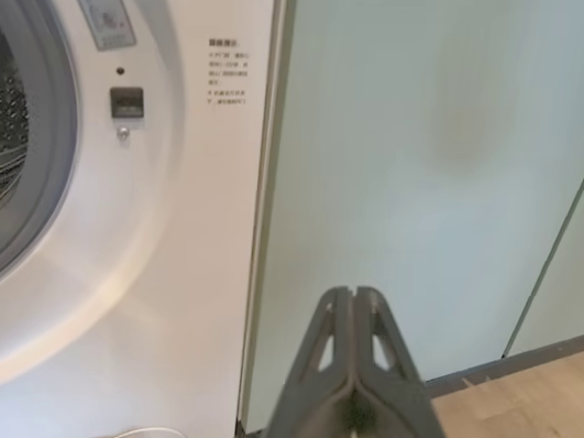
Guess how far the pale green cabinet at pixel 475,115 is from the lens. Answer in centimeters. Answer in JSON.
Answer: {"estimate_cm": 49.0}
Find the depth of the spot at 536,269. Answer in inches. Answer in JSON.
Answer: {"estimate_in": 27.1}
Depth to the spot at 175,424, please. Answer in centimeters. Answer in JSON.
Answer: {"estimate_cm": 57.4}
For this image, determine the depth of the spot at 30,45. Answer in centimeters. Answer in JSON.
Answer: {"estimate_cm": 34.1}
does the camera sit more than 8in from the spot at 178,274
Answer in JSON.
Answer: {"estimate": true}
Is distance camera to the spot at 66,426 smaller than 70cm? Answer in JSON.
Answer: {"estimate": true}
